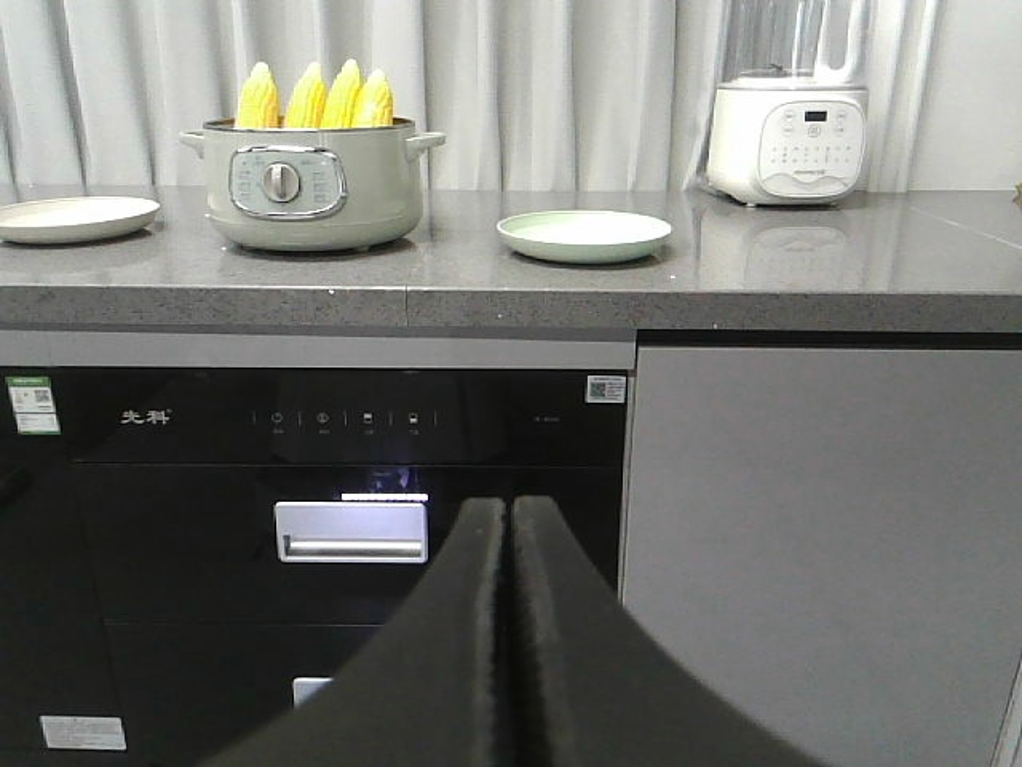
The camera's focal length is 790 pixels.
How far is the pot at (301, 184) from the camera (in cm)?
86.0
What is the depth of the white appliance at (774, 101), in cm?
110.1
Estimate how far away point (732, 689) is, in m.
0.942
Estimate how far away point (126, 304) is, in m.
0.780
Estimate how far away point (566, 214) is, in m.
0.988
